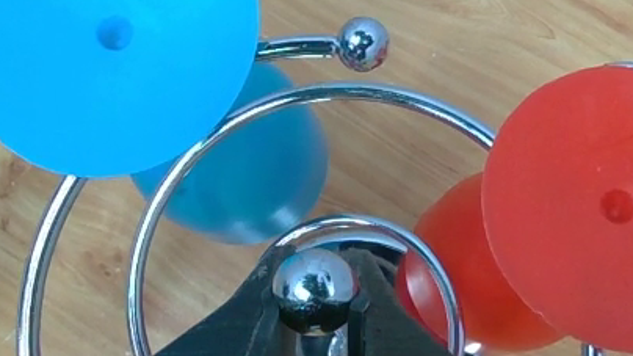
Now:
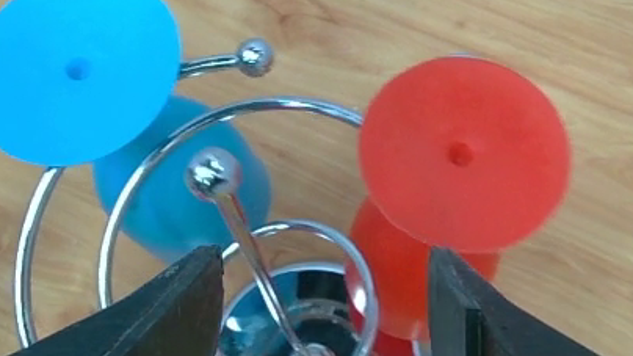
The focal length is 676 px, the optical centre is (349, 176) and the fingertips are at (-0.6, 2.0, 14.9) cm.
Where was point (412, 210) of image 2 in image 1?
[546, 279]
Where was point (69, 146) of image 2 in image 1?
[102, 151]
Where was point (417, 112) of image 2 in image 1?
[565, 140]
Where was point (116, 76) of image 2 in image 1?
[169, 51]
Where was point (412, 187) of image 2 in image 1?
[550, 246]
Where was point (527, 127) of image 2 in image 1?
out of view
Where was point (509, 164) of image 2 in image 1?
out of view
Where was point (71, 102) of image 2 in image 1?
[106, 85]
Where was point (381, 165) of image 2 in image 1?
[510, 209]
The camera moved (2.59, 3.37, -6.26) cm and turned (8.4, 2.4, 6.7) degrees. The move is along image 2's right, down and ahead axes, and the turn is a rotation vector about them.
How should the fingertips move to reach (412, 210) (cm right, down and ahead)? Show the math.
In image 1: (546, 279)
Lens distortion: small
With the camera's turn undone = (546, 279) rotated by (-8.4, -2.4, -6.7) degrees = (538, 358)
Parallax in y = 358 - 210 = 148 px
Pixels from centre = 358 - 176 = 182 px
Depth = (focal length * move down - pixels from centre * move ahead) / parallax = (676 * 3.37 - 182 * (-6.26)) / 148 = (2278.12 - (-1139.32)) / 148 = 3417.44 / 148 = 23.1 cm
Right of the camera = (x - centre x) * depth / focal length = (412 - 349) * 23.1 / 676 = 2.2 cm
Down from the camera = (y - centre y) * depth / focal length = (210 - 176) * 23.1 / 676 = 1.2 cm
Offset = (right, down, depth) - fingertips = (2.2, 1.2, 23.1) - (-0.6, 2.0, 14.9) = (2.8, -0.8, 8.2) cm
Would closing now pinch that exact spot? no
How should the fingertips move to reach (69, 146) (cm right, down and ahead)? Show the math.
In image 1: (102, 151)
Lens distortion: small
With the camera's turn undone = (102, 151) rotated by (-8.4, -2.4, -6.7) degrees = (72, 282)
Parallax in y = 282 - 146 = 136 px
Pixels from centre = 282 - 176 = 106 px
Depth = (focal length * move down - pixels from centre * move ahead) / parallax = (676 * 3.37 - 106 * (-6.26)) / 136 = (2278.12 - (-663.56)) / 136 = 2941.68 / 136 = 21.6 cm
Right of the camera = (x - centre x) * depth / focal length = (69 - 349) * 21.6 / 676 = -8.9 cm
Down from the camera = (y - centre y) * depth / focal length = (146 - 176) * 21.6 / 676 = -1.0 cm
Offset = (right, down, depth) - fingertips = (-8.9, -1.0, 21.6) - (-0.6, 2.0, 14.9) = (-8.3, -3.0, 6.7) cm
Would closing now pinch that exact spot? no
